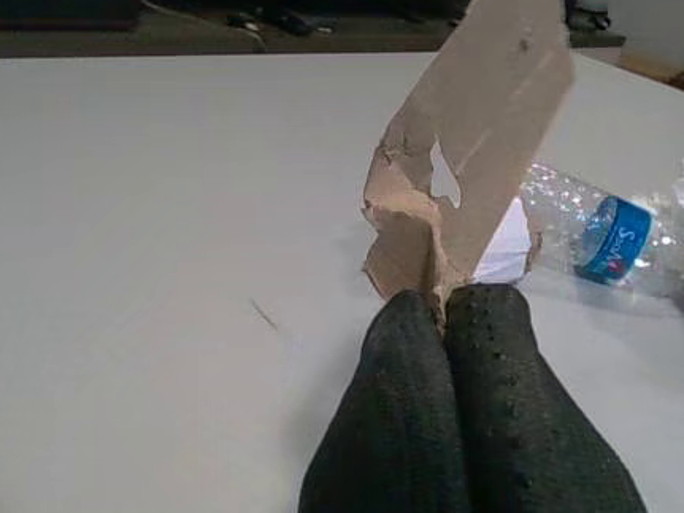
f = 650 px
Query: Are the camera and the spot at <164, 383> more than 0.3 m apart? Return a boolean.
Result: False
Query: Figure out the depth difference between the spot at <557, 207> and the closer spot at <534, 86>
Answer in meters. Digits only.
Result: 0.240
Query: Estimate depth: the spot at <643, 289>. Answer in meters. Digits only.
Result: 0.382
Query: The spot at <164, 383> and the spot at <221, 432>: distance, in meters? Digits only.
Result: 0.035
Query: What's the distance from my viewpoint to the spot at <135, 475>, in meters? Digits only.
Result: 0.219
